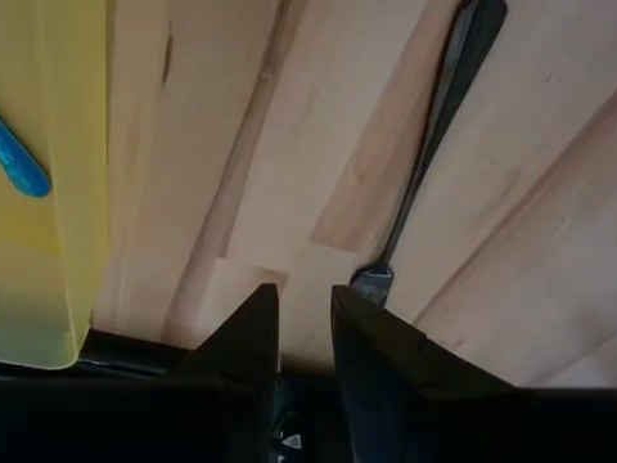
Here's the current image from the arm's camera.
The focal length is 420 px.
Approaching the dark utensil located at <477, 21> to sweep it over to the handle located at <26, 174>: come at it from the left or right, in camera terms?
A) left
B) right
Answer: B
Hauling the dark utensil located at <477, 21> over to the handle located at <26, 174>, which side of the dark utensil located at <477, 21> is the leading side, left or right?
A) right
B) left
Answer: B
